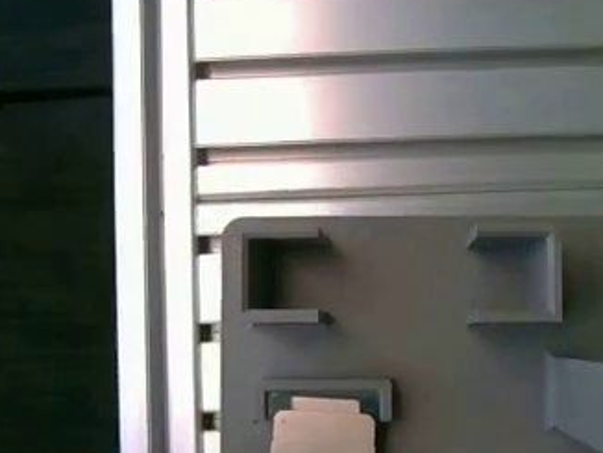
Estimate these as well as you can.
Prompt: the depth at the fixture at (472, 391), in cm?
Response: 30.8 centimeters from the camera.

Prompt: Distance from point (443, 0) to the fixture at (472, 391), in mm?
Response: About 176 millimeters, straight-line.

